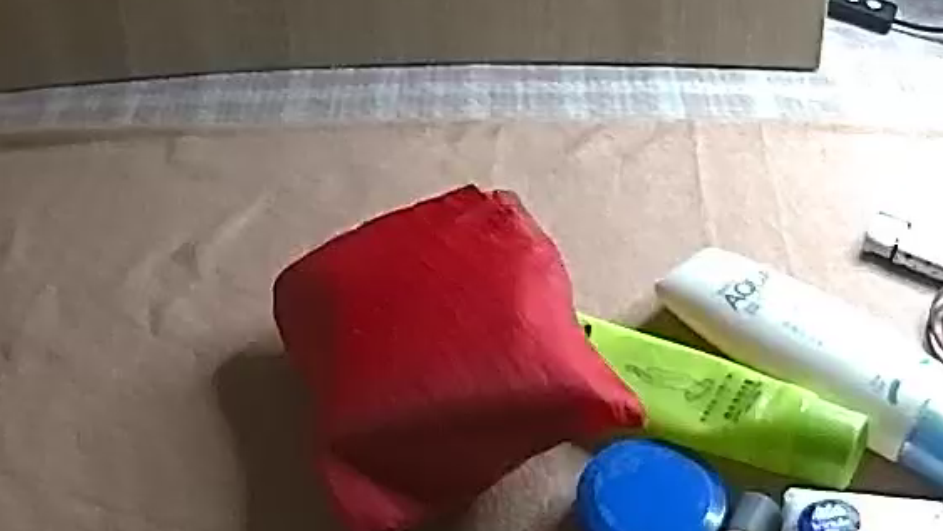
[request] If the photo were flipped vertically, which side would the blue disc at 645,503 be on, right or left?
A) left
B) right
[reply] B)
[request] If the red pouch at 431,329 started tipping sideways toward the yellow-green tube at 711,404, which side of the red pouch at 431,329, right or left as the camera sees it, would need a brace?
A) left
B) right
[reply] B)
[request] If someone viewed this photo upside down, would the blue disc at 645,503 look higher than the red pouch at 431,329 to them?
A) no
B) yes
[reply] B)
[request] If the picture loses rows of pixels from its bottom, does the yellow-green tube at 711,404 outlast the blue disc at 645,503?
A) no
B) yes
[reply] B)
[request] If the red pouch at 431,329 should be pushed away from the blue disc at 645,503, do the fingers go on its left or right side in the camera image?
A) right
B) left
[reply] A)
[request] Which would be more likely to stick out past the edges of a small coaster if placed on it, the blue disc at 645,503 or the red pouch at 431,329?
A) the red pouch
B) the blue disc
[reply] A)
